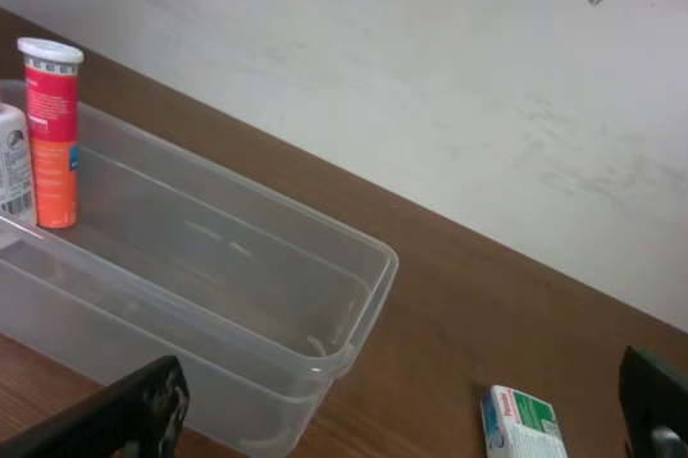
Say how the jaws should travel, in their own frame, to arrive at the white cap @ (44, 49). Left: 22.5 cm, up: 6.5 cm and forward: 22.0 cm.
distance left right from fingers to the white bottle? Left: 25.3 cm.
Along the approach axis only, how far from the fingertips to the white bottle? 18.9 cm.
